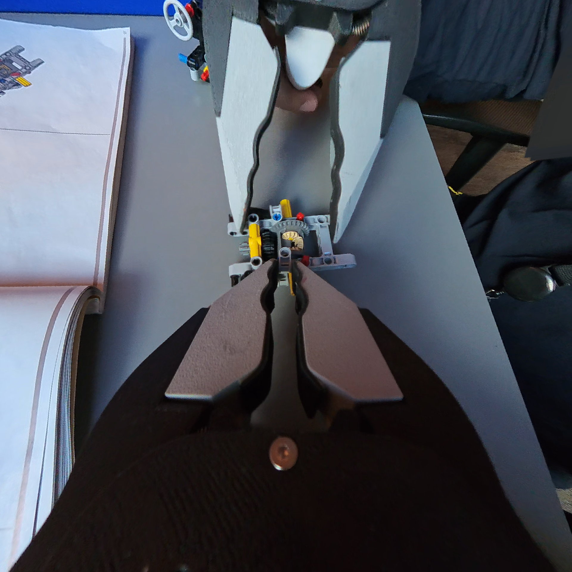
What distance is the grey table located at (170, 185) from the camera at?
about 7.3 inches
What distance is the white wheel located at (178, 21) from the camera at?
about 7.4 inches
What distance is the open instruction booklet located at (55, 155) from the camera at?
about 6.8 inches
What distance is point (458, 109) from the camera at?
about 13.2 inches
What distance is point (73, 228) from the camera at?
about 6.1 inches
